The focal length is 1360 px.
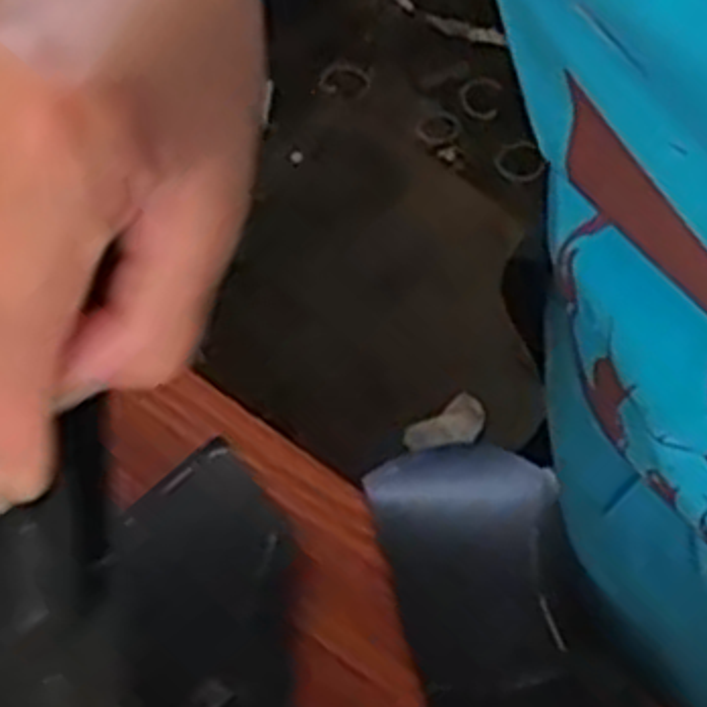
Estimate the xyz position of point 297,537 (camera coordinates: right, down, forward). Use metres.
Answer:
(-0.022, 0.072, 0.530)

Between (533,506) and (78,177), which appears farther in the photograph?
(533,506)

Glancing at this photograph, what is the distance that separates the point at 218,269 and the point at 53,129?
0.06 metres

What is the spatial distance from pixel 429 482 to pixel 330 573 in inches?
2.30

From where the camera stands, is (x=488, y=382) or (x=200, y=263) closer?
(x=200, y=263)

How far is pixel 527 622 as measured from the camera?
515mm

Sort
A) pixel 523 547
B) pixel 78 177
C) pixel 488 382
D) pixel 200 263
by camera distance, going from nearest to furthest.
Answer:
1. pixel 78 177
2. pixel 200 263
3. pixel 523 547
4. pixel 488 382

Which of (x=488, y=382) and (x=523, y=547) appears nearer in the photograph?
(x=523, y=547)

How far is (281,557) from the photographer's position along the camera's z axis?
1.726 feet

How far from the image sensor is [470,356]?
55.90 inches

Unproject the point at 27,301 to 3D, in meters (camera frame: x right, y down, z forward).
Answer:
(-0.060, -0.009, 0.255)

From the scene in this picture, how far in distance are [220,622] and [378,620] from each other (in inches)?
2.38

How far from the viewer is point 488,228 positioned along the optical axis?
4.836 feet

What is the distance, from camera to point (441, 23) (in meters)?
1.63

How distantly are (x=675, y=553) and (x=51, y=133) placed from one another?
237mm

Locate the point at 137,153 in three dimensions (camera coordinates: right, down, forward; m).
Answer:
(-0.039, -0.036, 0.256)

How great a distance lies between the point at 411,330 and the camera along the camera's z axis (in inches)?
56.81

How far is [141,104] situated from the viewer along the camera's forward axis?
256 millimetres

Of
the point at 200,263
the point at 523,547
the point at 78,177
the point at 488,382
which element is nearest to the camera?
the point at 78,177

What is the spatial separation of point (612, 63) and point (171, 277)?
0.335 ft

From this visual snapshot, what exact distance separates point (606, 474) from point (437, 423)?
89.0 cm

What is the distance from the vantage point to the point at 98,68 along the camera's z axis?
256 mm

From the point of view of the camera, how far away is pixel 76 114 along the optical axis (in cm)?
24.8
